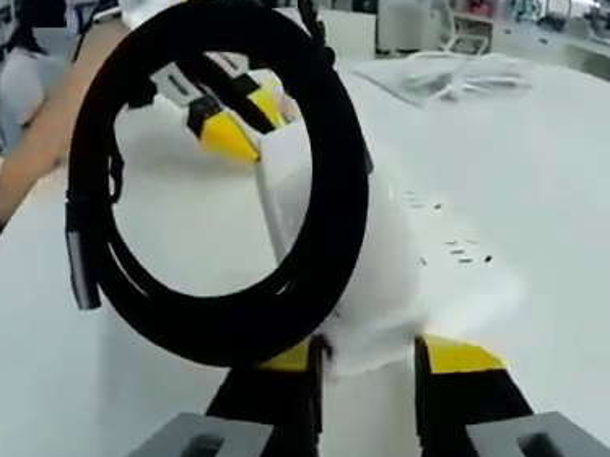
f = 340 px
Looking at this photo, what's the depth of the surface at (161, 264)? A rough figure will do. Say it as you would aloud.
One hundred ninety-four millimetres.
What's the range from the camera to the surface at (475, 327)? A rough figure will do. Say it as you would aloud.
One hundred thirty-nine millimetres.
Give the 3D distance separating the surface at (492, 129) and the surface at (161, 264). A rough figure will do. Say it as you would aloud.
Three hundred thirty-five millimetres.
Need to know how much deeper the surface at (394, 12) is than the surface at (529, 241). A rough figure will do. Say it as you would aloud.
Three thousand five hundred thirty-eight millimetres.
How far apart, point to point, are the surface at (220, 244) and the surface at (529, 241)? A rough figure will do. Say it as you would aloud.
One hundred eighty-nine millimetres.
The surface at (220, 244) nearer to the lens than the surface at (378, 399)? Yes or no?
No.
